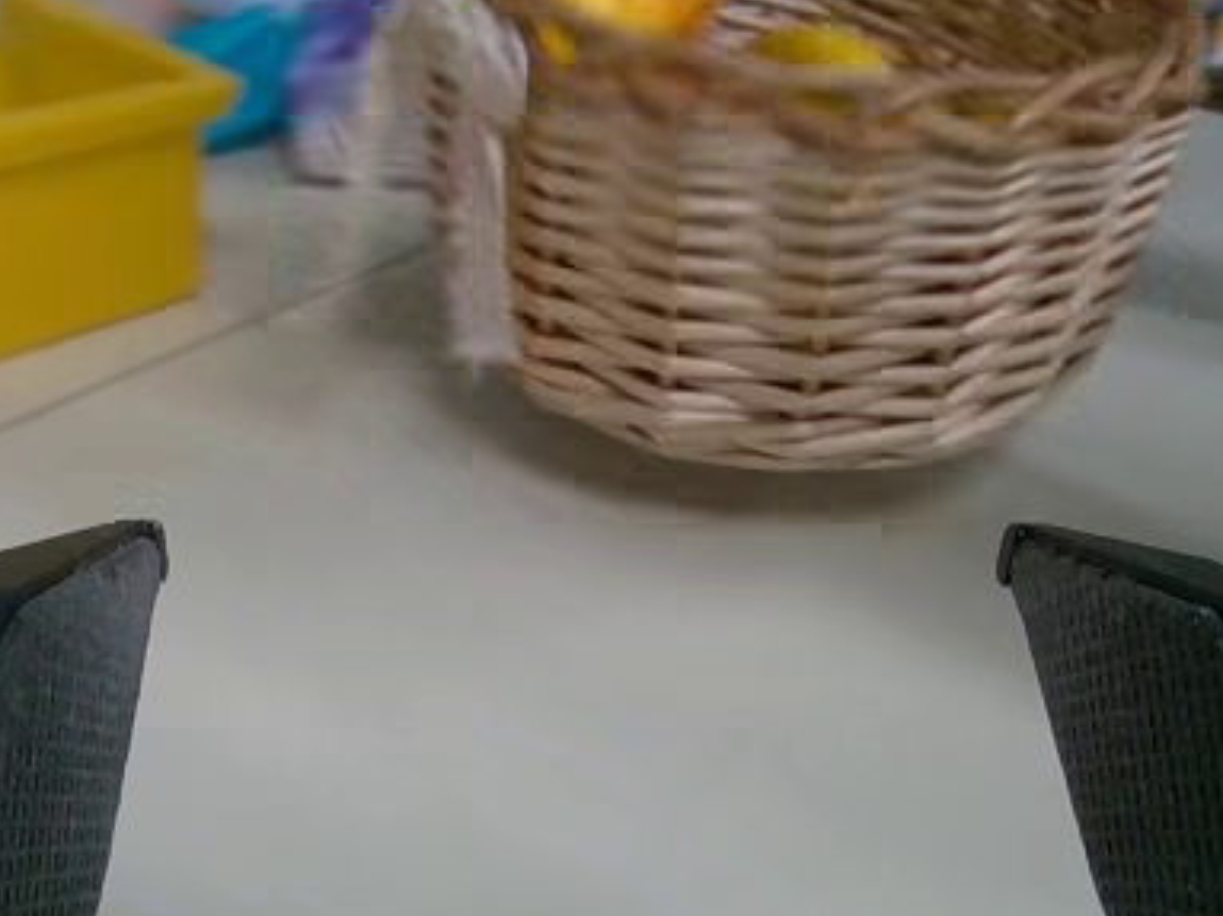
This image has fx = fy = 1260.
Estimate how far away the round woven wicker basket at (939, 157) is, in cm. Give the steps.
True span ≈ 15.1 cm
Endpoints: (513, 183), (1180, 143)
Span in the image = √((1180 - 513)² + (183 - 143)²) = 668 px
Depth = focal length × true span / span in the image = 1260 × 15.1 / 668 = 28.5 cm
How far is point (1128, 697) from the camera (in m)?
0.085
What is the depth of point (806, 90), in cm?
24.7
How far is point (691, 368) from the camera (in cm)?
28.6
